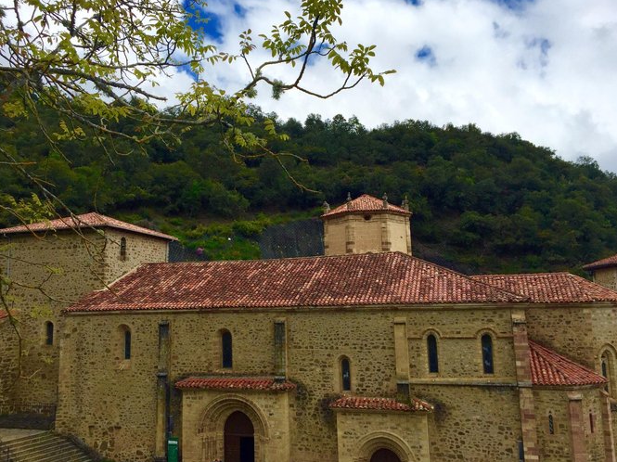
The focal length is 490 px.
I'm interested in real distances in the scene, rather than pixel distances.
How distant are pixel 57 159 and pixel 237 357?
1803 inches

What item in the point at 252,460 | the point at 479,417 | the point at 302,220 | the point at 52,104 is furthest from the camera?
the point at 302,220

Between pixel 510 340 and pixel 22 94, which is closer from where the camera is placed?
pixel 22 94

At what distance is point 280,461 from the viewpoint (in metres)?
15.8

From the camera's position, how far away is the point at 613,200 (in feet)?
220

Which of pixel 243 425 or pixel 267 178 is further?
pixel 267 178

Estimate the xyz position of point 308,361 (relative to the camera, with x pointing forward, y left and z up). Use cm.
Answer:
(1652, 0, -440)

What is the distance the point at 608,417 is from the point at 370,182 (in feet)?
177

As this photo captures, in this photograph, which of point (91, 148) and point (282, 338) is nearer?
point (282, 338)

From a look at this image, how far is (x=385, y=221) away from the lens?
2324cm

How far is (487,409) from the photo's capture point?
14.6 m

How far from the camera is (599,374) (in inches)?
613

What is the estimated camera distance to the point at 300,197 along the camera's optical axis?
67.3 m

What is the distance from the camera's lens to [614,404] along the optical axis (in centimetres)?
1616

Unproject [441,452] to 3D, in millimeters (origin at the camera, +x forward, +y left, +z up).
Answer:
(14945, -4050, -6753)

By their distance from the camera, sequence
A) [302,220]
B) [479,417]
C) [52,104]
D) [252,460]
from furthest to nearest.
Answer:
[302,220]
[252,460]
[479,417]
[52,104]

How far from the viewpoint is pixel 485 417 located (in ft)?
47.8

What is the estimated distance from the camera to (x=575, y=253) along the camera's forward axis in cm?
5690

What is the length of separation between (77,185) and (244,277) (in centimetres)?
3867

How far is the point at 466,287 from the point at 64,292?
626 inches

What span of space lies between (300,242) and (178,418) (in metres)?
40.0

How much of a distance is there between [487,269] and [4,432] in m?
50.5

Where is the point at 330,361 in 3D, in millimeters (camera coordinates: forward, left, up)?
(16254, -740, -4331)
